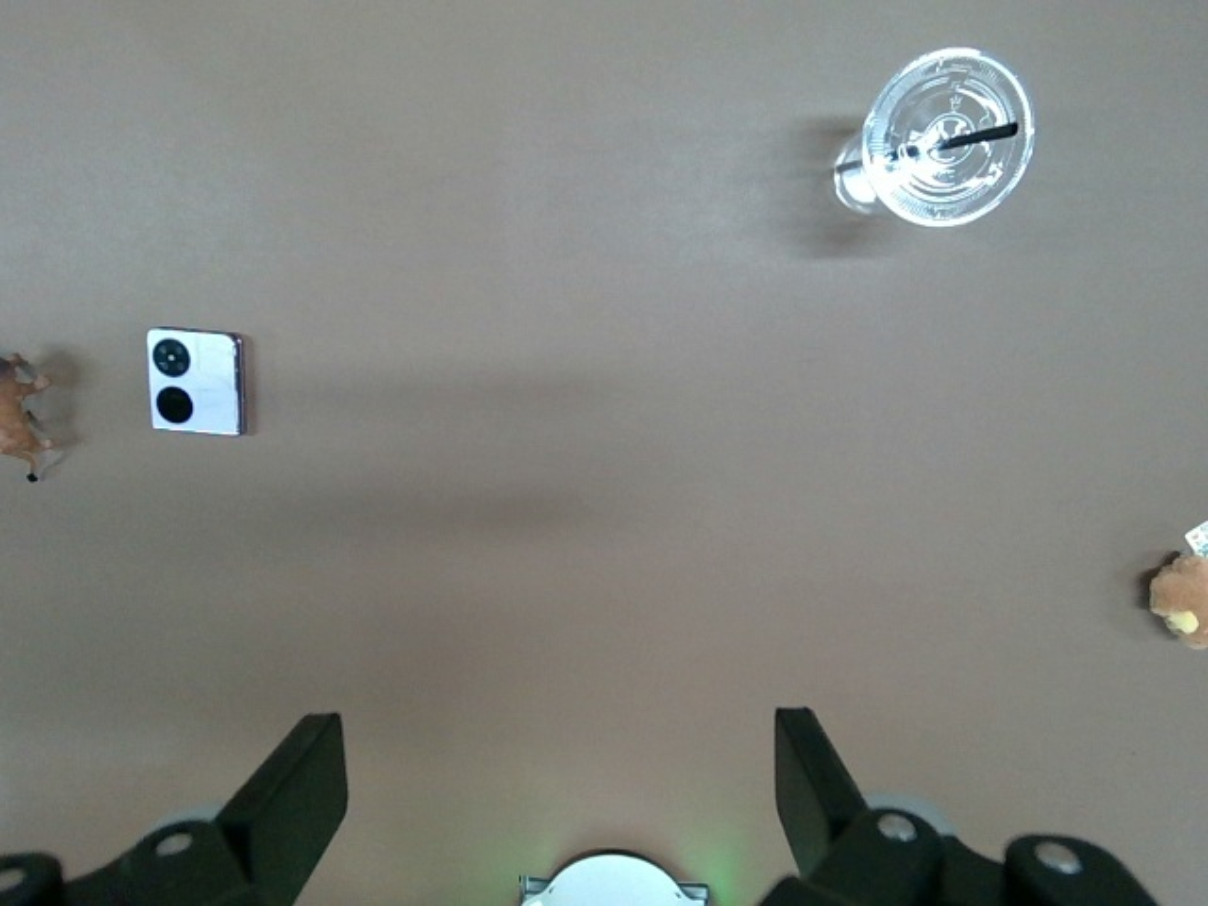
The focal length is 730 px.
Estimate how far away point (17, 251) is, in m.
0.599
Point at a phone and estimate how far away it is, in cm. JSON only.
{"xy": [195, 367], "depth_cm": 59.9}
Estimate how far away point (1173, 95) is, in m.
0.536
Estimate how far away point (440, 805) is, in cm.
70.9
